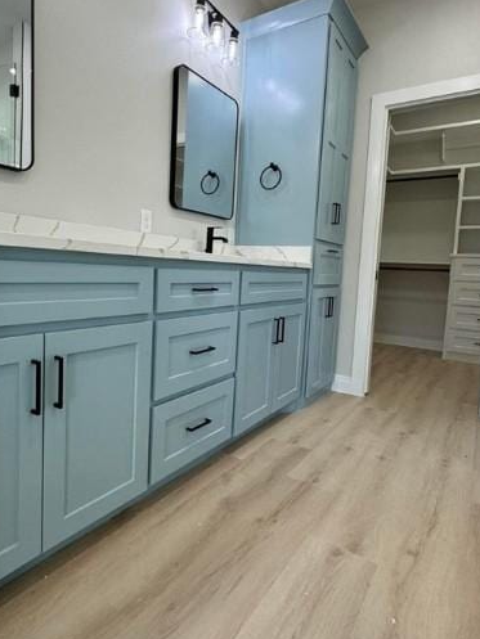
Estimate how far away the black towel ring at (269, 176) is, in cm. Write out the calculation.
Endpoints: (272, 161), (271, 191)
Physical size ≈ 17.5 cm
Size in the image = √((272 - 271)² + (191 - 161)²) = 30 px
Focal length ≈ 380 px
Distance = focal length × physical size / size in the image = 380 × 17.5 / 30 = 221.7 cm
